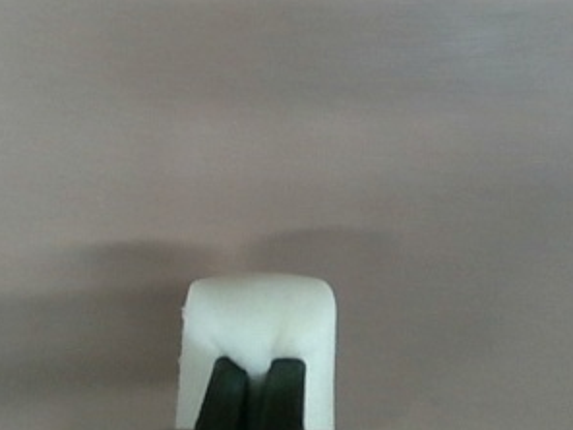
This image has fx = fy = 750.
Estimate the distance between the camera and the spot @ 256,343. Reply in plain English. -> Close to 15.9 cm.
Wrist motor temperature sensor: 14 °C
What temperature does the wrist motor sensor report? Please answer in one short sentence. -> The wrist motor temperature sensor reports 14 °C.
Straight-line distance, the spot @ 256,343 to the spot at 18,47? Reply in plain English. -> roughly 9.8 cm
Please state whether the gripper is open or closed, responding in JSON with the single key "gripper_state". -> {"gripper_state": "closed"}
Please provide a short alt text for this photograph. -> White object at dark gripper fingertips
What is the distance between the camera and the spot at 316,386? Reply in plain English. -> It's roughly 16.0 cm from the lens.
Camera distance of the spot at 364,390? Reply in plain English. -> Somewhere near 23.1 cm.
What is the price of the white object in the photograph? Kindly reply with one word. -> Unknown
